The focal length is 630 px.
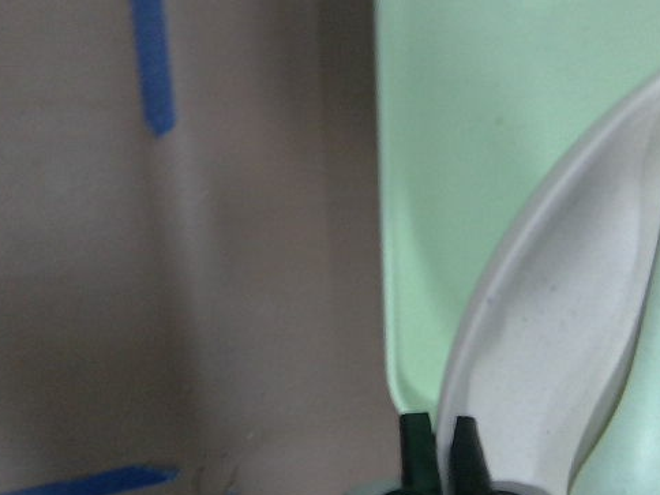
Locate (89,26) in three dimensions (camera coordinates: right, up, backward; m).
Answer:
(-0.078, 0.072, -0.213)

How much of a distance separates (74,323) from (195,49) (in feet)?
0.35

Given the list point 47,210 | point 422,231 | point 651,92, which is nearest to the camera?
point 651,92

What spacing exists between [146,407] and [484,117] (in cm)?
16.8

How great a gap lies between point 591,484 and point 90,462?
18.1 cm

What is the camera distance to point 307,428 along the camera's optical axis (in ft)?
0.85

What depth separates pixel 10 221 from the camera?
0.728 feet

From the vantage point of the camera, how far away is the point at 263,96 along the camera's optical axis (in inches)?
8.89

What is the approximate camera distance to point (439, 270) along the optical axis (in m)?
0.25

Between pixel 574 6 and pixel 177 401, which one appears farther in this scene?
pixel 177 401

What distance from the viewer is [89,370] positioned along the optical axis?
238mm

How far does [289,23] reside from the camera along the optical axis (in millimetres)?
222

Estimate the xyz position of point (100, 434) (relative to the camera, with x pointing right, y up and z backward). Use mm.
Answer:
(-86, -70, -244)

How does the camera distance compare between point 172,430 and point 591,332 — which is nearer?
point 591,332

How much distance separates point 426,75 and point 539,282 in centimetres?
9.7

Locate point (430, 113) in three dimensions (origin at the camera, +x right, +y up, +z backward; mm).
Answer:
(37, 49, -231)

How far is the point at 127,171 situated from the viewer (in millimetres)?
225

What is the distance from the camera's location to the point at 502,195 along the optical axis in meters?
0.24

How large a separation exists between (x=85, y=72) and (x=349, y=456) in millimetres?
177

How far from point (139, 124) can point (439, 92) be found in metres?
0.11

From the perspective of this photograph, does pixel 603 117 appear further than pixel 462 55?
No

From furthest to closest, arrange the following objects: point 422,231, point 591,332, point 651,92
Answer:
1. point 422,231
2. point 591,332
3. point 651,92

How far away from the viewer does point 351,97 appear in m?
0.23
